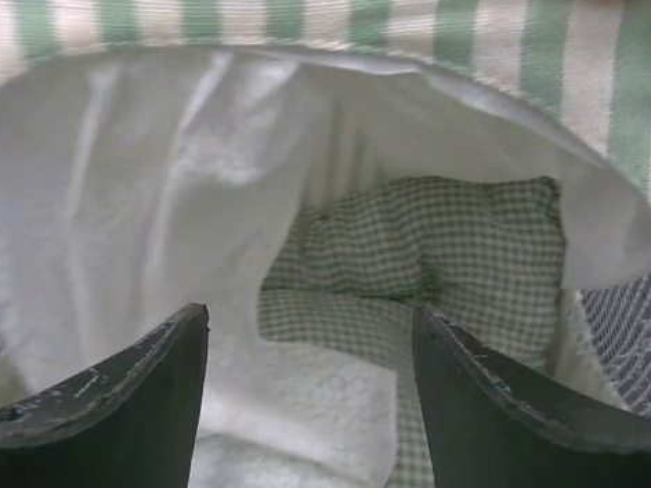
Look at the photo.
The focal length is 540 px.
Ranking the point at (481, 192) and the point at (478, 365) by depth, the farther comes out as the point at (481, 192).
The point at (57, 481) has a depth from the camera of 61mm.
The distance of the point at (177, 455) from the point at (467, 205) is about 274mm.
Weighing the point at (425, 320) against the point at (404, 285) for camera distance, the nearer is the point at (425, 320).
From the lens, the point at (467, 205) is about 348mm away.
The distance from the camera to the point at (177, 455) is 112mm.
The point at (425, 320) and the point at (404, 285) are 230mm apart.
